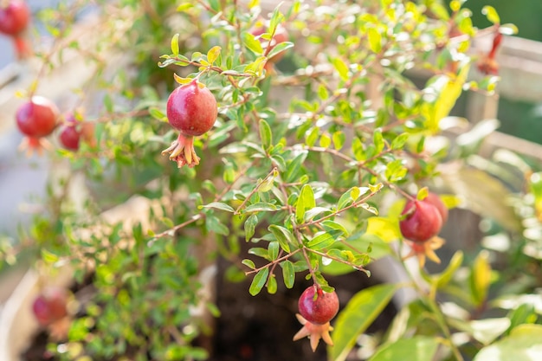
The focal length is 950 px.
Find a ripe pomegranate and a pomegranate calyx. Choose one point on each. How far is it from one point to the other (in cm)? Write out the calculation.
Ripe pomegranate: at (190, 119), depth ~ 57.5 cm
Pomegranate calyx: at (313, 332), depth ~ 61.3 cm
Gap in the image plane ~ 15.6 cm
Depth gap = 61.3 - 57.5 = 3.8 cm
Straight-line distance = sqrt(gap in the image plane**2 + depth gap**2) = sqrt(15.6**2 + 3.8**2) = 16.1 cm
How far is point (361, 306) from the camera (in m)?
0.863
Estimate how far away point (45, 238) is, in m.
0.908
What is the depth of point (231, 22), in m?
0.686
